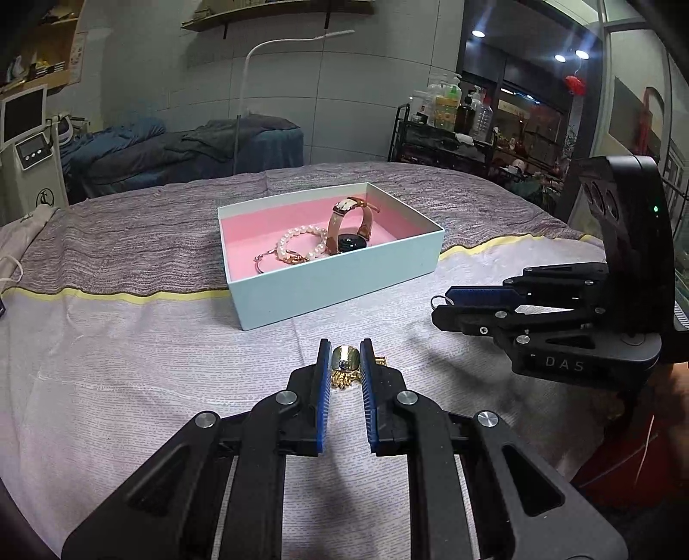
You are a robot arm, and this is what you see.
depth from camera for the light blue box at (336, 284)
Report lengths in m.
about 0.212 metres
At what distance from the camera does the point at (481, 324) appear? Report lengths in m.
about 0.137 metres
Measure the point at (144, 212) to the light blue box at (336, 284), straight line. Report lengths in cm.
about 38.0 centimetres
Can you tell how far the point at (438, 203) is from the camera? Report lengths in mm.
about 408 millimetres
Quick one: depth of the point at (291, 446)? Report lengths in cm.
about 6.6 centimetres
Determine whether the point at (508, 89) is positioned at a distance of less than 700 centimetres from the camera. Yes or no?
yes
